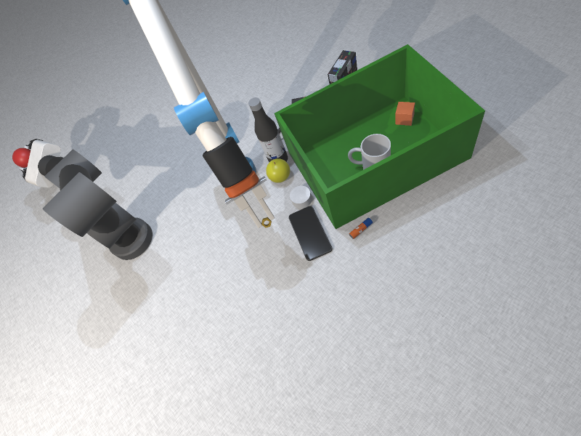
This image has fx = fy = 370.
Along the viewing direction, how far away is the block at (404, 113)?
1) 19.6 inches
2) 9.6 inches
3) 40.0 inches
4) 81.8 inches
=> 3) 40.0 inches
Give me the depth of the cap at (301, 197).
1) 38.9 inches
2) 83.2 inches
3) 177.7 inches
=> 1) 38.9 inches
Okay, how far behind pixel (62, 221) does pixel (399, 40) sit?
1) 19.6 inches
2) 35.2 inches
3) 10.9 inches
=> 1) 19.6 inches
